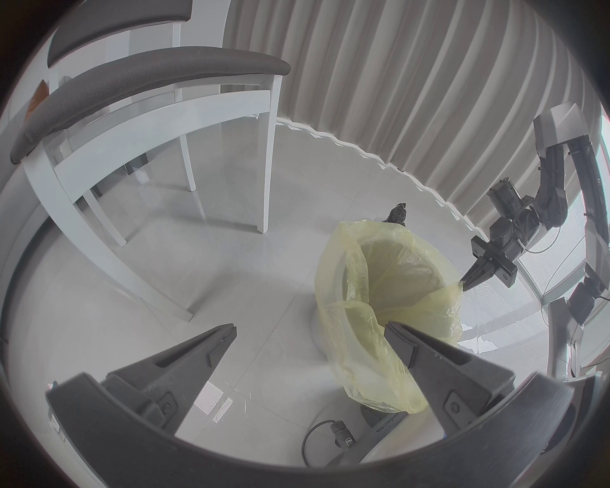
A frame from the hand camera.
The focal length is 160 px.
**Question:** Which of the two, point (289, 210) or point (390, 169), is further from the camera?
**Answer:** point (390, 169)

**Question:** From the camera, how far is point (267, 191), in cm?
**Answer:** 41.6 cm

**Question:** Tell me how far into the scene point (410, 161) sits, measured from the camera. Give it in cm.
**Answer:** 108.5 cm

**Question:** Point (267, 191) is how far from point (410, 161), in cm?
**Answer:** 125.9 cm

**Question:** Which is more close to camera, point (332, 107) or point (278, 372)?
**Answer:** point (278, 372)

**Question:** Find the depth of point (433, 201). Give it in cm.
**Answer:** 103.1 cm

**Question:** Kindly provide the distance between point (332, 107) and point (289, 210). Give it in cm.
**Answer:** 109.7 cm

